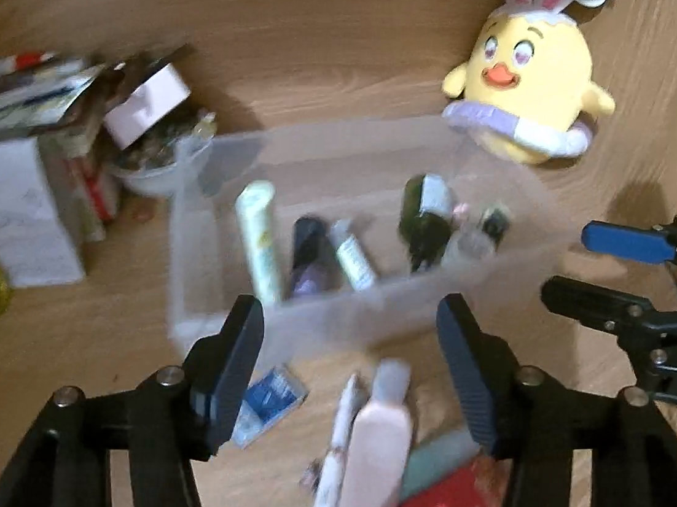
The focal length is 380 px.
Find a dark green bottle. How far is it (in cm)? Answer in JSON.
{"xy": [424, 224], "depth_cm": 27.2}
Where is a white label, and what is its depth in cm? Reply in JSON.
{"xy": [435, 196], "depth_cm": 28.3}
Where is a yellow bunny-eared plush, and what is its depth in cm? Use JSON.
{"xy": [530, 64], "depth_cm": 32.4}
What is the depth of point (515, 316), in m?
0.260
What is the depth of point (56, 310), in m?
0.224
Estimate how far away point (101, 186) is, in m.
0.265
